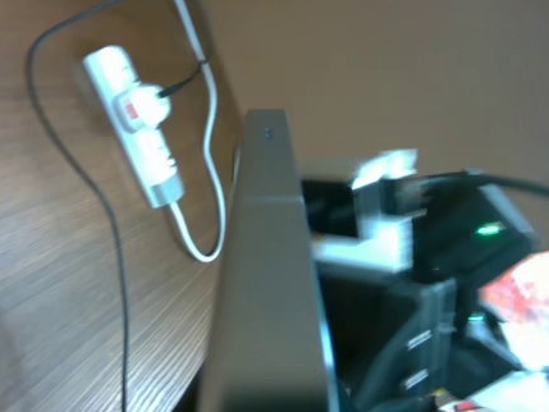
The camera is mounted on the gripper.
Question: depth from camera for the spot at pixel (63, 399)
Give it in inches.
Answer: About 13.6in

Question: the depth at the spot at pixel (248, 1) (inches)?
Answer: About 31.8in

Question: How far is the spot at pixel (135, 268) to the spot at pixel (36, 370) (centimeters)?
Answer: About 15.6cm

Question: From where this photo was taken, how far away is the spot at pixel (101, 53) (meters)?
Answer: About 0.477m

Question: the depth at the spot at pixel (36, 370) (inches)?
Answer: About 13.0in

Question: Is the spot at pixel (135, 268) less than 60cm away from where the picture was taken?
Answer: Yes

